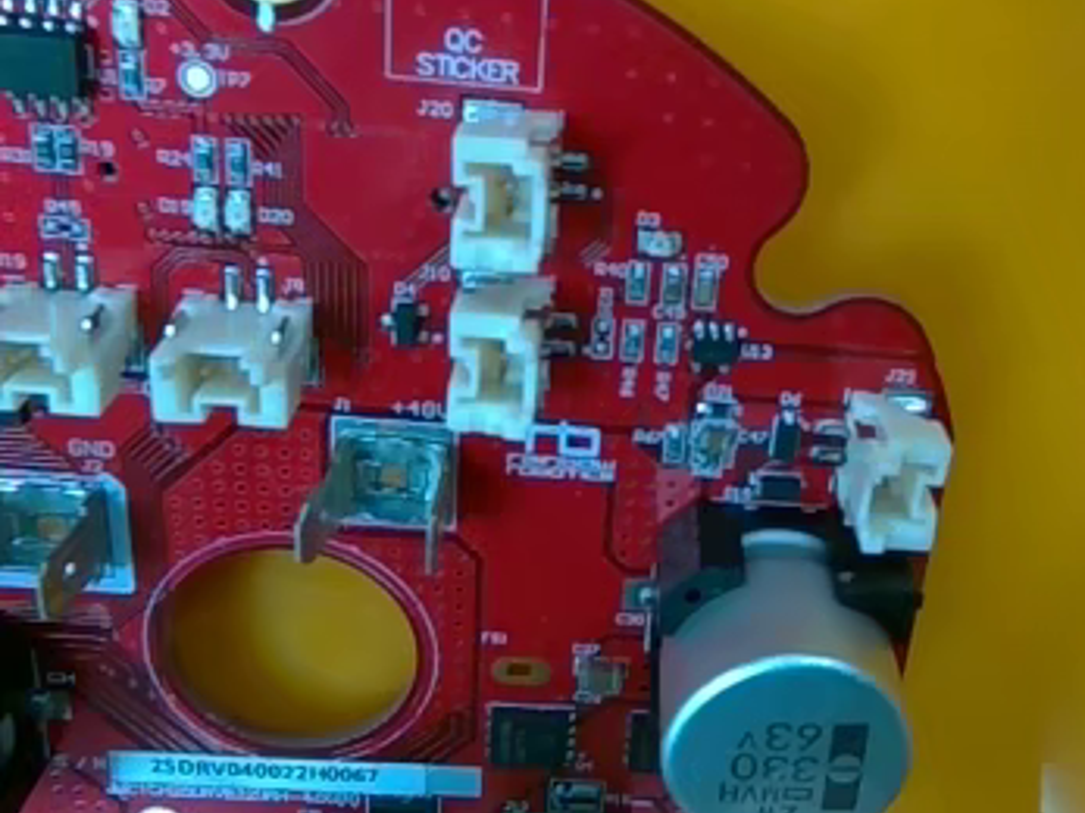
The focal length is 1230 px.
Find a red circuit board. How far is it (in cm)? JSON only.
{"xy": [404, 392], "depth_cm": 8.1}
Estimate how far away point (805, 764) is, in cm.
7.5
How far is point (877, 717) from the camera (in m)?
0.07
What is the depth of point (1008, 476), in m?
0.10
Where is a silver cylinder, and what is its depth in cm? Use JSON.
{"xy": [780, 752], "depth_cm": 7.5}
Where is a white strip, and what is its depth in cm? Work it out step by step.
Location: (286, 777)
Opposite edges: (110, 771), (479, 782)
Size in pixels = √((479 − 110)² + (782 − 771)²) = 369 px
True size ≈ 2.8 cm
Distance = focal length × true size / size in pixels = 1230 × 2.8 / 369 = 9.3 cm
